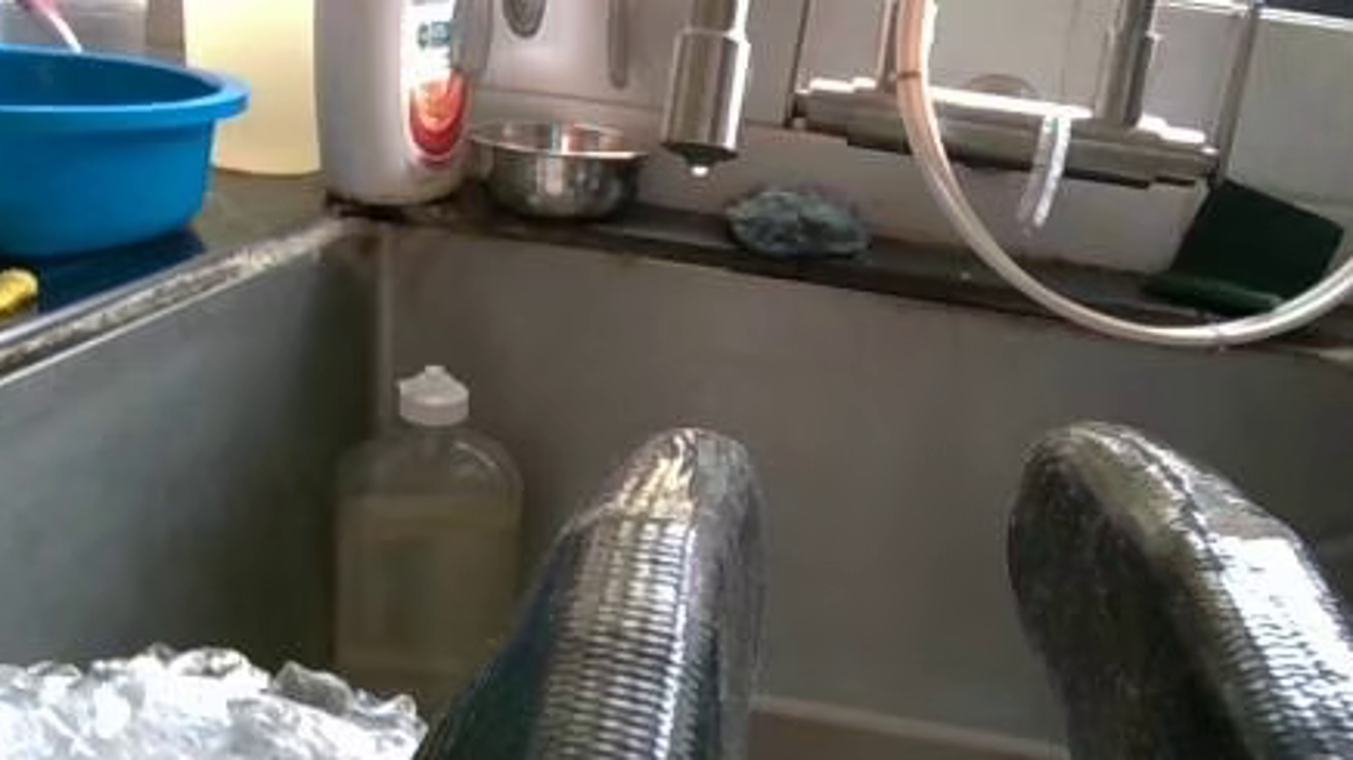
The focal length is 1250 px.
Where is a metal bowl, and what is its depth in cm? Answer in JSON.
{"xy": [553, 172], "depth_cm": 56.9}
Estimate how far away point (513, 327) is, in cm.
58.9
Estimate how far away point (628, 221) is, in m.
0.582
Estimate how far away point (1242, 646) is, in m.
0.065
